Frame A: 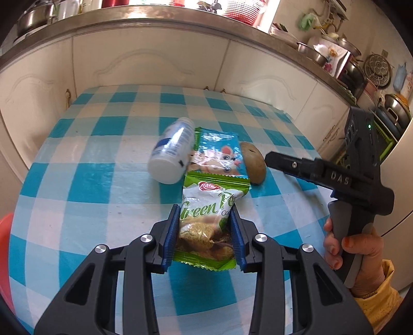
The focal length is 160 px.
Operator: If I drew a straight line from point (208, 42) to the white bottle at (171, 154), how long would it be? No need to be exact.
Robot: Around 334 millimeters.
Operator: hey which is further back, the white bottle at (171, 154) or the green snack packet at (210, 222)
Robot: The white bottle.
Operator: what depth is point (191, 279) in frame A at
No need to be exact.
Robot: 113 millimeters from the camera.
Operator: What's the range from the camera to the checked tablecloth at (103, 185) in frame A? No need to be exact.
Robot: Roughly 150 millimeters from the viewpoint.
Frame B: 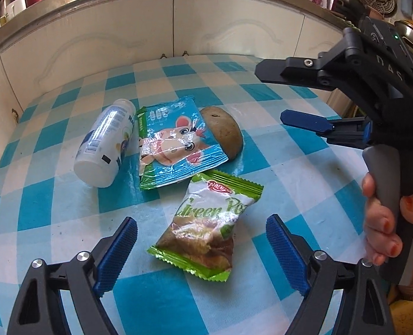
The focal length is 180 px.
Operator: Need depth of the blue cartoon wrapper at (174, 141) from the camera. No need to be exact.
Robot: It's 166 millimeters away.
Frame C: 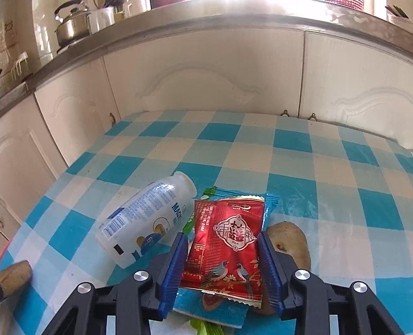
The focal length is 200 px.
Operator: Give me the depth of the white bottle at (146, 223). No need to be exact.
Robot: Around 139 millimeters.
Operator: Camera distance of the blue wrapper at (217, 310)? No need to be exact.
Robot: Its depth is about 99 millimeters.
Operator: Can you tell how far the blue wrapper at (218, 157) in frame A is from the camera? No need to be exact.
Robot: It's 203 millimeters away.
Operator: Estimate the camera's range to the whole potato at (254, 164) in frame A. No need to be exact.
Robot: I'd say 202 millimeters.
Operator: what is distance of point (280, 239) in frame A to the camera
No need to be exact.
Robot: 158 millimeters, roughly.
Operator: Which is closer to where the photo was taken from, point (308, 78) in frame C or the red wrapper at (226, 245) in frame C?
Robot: That's the red wrapper at (226, 245) in frame C.
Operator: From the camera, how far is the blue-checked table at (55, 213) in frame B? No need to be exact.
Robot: Its depth is about 122 millimeters.
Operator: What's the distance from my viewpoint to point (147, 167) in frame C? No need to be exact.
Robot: Roughly 253 millimeters from the viewpoint.
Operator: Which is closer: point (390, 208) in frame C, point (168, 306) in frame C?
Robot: Should be point (168, 306) in frame C.
